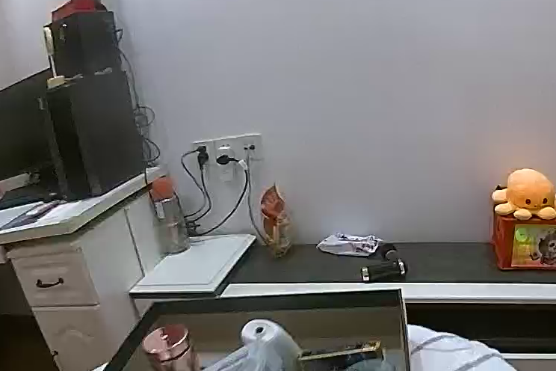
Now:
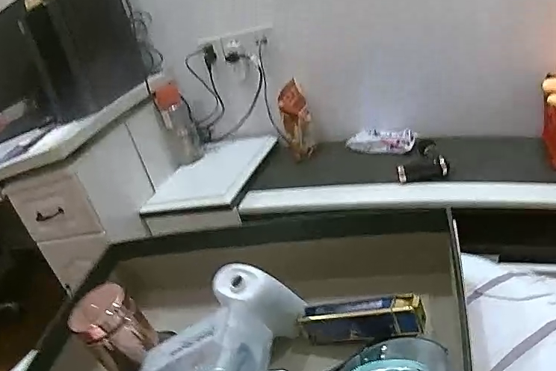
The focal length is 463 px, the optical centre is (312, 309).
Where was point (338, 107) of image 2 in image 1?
[312, 213]
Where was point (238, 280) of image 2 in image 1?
[260, 329]
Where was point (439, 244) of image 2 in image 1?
[393, 314]
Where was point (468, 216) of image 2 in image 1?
[423, 309]
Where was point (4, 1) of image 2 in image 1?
[23, 73]
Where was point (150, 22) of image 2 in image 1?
[152, 118]
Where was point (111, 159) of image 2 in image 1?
[110, 240]
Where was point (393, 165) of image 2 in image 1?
[358, 266]
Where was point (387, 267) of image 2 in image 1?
[357, 330]
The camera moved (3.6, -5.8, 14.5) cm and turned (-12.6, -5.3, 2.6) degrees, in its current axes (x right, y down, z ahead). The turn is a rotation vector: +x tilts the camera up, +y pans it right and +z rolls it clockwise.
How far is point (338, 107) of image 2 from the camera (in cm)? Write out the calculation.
In image 1: (312, 213)
Lens distortion: too large to triangulate
Depth by eye ≈ 126.6 cm
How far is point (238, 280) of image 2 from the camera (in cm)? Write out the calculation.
In image 1: (260, 329)
Lens distortion: small
Corrected for the turn = (260, 329) rotated by (12.6, 5.3, -2.6) degrees = (301, 228)
Disparity in x = 301 - 238 = 63 px
Pixels from centre = 301 - 312 = -11 px
Depth = (focal length · move right - pixels from centre · move ahead) / disparity = (463 · 3.6 - (-11) · 14.5) / 63 = (1666.8 - (-159.5)) / 63 = 1826.3 / 63 = 29.0 cm
